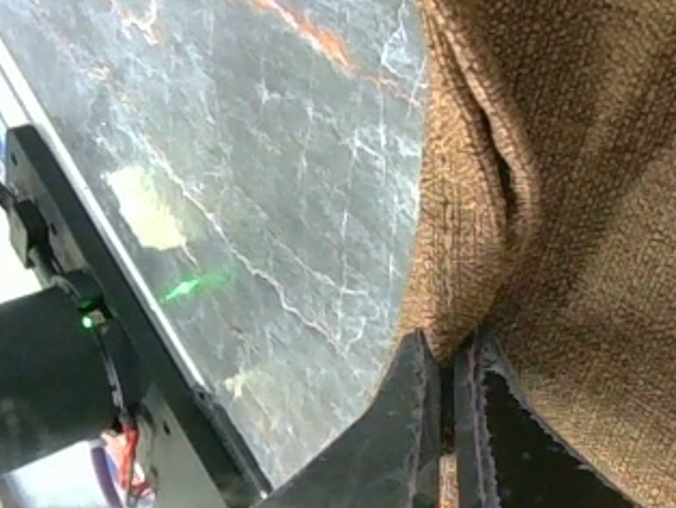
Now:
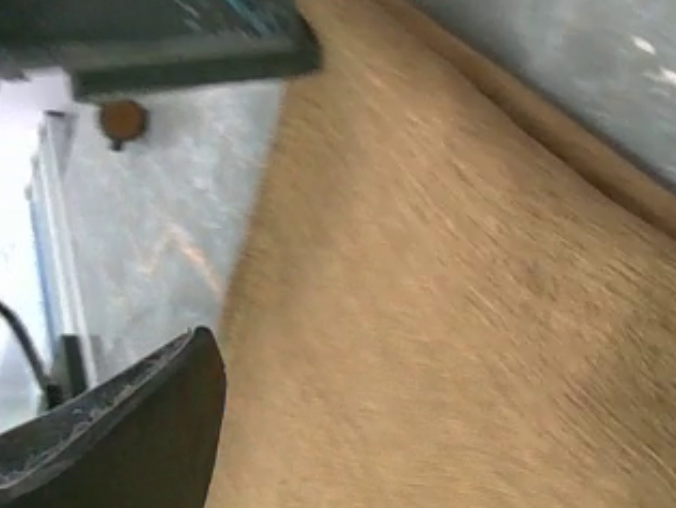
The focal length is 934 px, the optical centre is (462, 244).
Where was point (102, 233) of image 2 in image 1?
out of view
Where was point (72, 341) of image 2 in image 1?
[27, 134]
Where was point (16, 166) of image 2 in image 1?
out of view
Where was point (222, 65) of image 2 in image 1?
moved
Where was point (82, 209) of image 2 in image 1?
out of view
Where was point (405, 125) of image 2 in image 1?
out of view
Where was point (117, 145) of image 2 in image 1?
out of view
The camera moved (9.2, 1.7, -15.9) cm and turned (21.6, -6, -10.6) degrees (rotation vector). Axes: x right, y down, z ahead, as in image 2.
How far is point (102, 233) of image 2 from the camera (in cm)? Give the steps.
In image 1: out of view, so can't triangulate
Depth by eye: about 53.6 cm
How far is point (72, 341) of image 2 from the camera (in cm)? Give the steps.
In image 1: (27, 134)
Lens distortion: small
Without the rotation = (27, 134) rotated by (-21.6, 6, 10.6) degrees = (131, 419)
Parallax in y = 419 - 341 = 78 px
Pixels from centre = 419 - 244 = 175 px
Depth = (focal length * move down - pixels from centre * move ahead) / parallax = (934 * 1.7 - 175 * (-15.9)) / 78 = (1587.8 - (-2782.5)) / 78 = 4370.3 / 78 = 56.0 cm
